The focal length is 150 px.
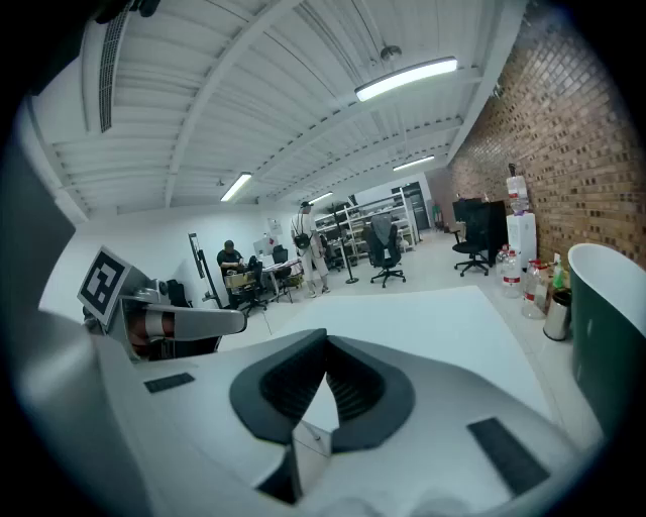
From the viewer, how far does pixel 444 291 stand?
513 mm

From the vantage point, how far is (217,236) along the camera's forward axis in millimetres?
3287

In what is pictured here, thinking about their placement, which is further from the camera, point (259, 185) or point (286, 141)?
point (259, 185)

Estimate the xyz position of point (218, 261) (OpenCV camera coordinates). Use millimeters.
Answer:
(-2254, 100, 2827)

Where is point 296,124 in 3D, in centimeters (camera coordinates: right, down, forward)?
(-43.1, -196.9, 182.8)

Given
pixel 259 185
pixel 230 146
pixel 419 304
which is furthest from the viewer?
pixel 259 185

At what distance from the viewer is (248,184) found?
3.031 meters

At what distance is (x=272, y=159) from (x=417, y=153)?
12.774ft

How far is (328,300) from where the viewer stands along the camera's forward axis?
2.590ft

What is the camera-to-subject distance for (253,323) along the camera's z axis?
2.316m

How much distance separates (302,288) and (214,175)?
3.134 metres

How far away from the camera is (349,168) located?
3937mm

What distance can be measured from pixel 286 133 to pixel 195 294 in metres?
3.700

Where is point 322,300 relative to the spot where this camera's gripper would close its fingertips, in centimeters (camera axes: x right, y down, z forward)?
(-0.7, 18.8, 70.4)

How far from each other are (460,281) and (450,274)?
323 mm

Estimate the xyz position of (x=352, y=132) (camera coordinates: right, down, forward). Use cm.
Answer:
(51.1, -228.5, 232.7)

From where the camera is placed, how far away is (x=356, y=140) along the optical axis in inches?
103.47

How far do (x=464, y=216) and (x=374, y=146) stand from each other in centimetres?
235.7

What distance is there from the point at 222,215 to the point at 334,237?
3.470m

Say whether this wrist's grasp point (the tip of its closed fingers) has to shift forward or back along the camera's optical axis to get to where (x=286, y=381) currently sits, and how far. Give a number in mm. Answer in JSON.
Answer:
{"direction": "back", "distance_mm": 34}

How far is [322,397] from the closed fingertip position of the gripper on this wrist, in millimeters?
329

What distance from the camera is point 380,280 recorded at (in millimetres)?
2797

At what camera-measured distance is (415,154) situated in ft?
11.458

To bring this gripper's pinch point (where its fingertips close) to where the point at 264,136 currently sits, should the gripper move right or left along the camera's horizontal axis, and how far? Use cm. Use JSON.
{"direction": "left", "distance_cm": 92.4}

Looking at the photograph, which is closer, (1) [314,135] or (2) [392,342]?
(2) [392,342]

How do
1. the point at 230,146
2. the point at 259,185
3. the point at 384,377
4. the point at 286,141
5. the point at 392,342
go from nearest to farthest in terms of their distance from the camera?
the point at 384,377
the point at 392,342
the point at 230,146
the point at 286,141
the point at 259,185

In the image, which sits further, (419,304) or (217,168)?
(217,168)
